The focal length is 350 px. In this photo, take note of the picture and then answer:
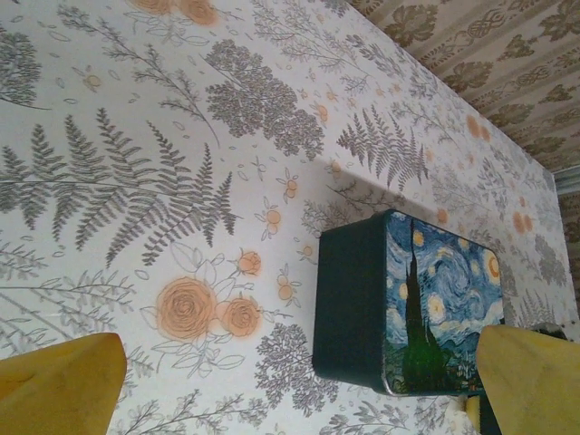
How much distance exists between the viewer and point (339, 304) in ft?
0.88

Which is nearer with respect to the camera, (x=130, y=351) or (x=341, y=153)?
(x=130, y=351)

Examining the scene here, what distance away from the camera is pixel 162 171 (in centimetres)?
24.3

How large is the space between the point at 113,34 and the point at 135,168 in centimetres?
9.8

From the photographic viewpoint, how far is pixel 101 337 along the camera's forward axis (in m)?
0.08

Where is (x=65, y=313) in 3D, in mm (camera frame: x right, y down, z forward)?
(-125, 52, 192)

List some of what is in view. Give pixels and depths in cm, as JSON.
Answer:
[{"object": "tin", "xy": [435, 309], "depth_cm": 26.9}]

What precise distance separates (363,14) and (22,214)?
44.8cm

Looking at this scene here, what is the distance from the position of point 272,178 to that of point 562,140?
66.7cm

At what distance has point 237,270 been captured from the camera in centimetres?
26.1

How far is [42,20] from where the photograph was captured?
219 millimetres

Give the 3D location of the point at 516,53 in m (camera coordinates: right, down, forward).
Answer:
(0.317, -0.233, 0.497)

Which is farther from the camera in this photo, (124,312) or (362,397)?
(362,397)

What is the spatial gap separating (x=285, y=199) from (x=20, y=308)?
0.19 meters

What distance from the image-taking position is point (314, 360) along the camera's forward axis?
27.9cm

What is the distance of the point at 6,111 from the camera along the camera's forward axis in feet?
0.65

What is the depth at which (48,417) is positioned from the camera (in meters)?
0.07

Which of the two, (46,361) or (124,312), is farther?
(124,312)
